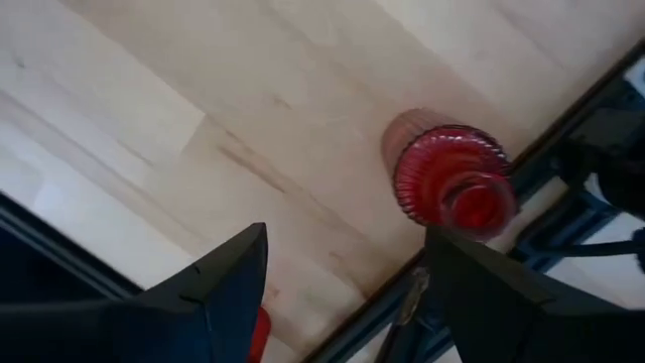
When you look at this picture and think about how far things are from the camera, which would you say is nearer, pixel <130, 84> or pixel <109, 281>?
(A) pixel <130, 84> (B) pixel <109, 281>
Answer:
A
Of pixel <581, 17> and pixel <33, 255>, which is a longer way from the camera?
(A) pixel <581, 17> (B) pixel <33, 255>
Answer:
B
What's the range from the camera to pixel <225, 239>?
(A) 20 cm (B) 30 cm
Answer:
B
